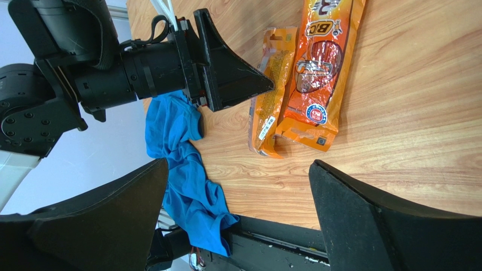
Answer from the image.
Prompt: Compute the distance along the gripper's forward axis from the finger tips to the orange pack at (332, 16). Measure in cm. Round it. Write numbers in words.
Response: Fifteen centimetres

Prompt: With respect to the gripper, is the blue cloth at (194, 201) located on the left or on the right?
Response: Left

Prompt: How far apart sideways are the gripper tips and the orange pack at (332, 16), and in what direction in cm? Round it. Write numbers in words.
Response: Nine centimetres right

Prompt: remaining end effector advance to the blue cloth in cm? Round it. Write numbers in words.
Response: Fifteen centimetres

